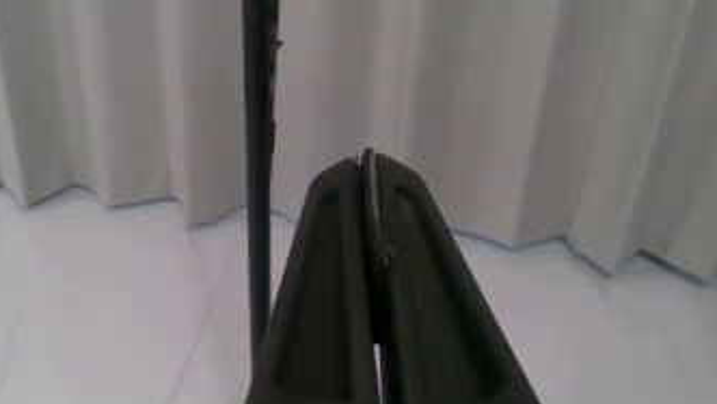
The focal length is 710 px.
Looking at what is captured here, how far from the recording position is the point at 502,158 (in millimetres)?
1381

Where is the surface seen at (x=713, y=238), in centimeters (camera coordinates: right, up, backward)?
(66.4, -7.0, -137.0)

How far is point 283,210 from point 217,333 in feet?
1.181

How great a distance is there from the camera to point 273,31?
0.643m

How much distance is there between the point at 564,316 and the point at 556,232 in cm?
22.0

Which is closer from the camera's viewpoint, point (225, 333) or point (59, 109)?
point (225, 333)

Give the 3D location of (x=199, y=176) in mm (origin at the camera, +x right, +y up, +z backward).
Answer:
(-322, 51, -1413)

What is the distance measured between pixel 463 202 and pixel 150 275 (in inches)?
25.24

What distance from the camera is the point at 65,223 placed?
1.427 meters

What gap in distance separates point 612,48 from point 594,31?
0.160 ft

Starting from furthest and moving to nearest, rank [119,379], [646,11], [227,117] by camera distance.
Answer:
[227,117]
[646,11]
[119,379]

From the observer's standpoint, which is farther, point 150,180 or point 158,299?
point 150,180

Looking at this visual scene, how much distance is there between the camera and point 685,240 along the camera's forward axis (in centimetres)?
140.6

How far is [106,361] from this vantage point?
3.606ft

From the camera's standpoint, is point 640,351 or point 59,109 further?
point 59,109

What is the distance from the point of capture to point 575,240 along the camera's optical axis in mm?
1461

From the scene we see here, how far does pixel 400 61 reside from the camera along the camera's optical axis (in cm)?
128.3

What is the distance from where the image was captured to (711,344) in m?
1.279

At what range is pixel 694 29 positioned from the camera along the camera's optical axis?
3.944 ft

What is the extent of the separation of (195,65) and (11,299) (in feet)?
1.776

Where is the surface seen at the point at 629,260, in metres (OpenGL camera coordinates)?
(0.549, -0.120, -1.474)

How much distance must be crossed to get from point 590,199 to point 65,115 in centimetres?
108.3

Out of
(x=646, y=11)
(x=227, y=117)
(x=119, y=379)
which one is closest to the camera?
(x=119, y=379)
